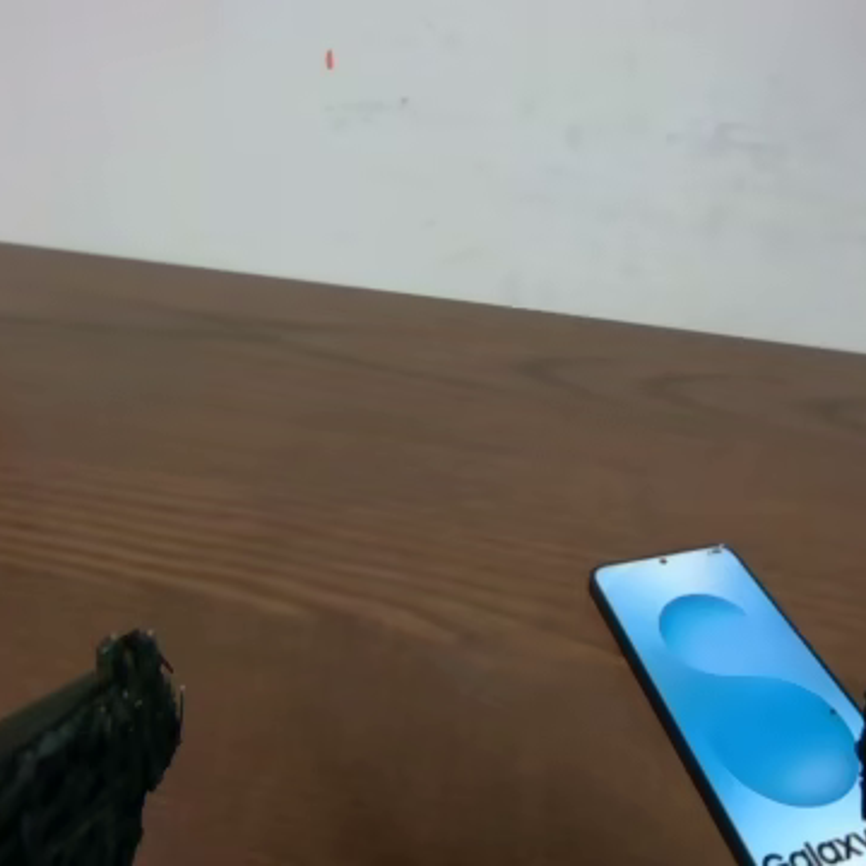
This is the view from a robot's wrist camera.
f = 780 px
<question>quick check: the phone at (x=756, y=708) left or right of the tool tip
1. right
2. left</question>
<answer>1. right</answer>
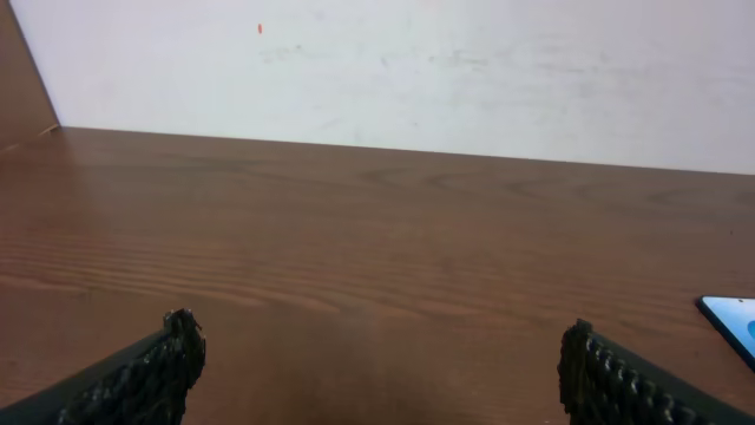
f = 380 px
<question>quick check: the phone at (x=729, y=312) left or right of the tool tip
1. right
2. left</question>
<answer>1. right</answer>
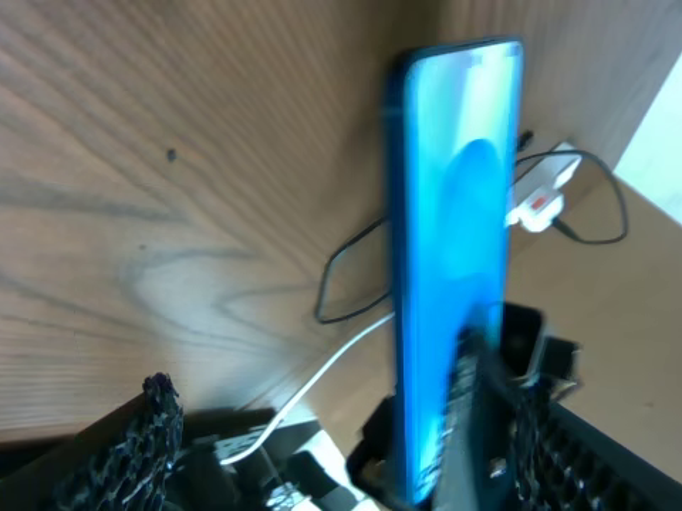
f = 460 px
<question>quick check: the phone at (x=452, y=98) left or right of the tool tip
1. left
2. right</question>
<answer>2. right</answer>
